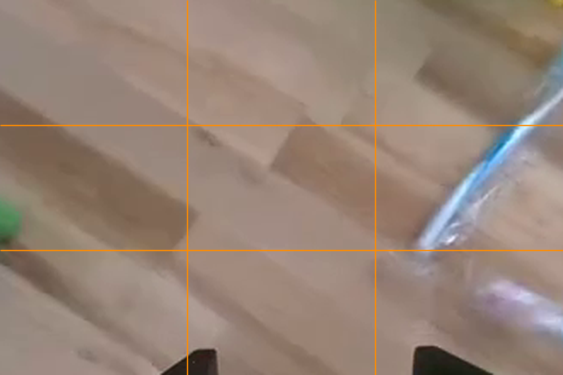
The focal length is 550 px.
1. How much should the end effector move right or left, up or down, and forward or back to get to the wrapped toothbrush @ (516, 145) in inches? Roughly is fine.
right by 5 inches, up by 0 inches, forward by 9 inches
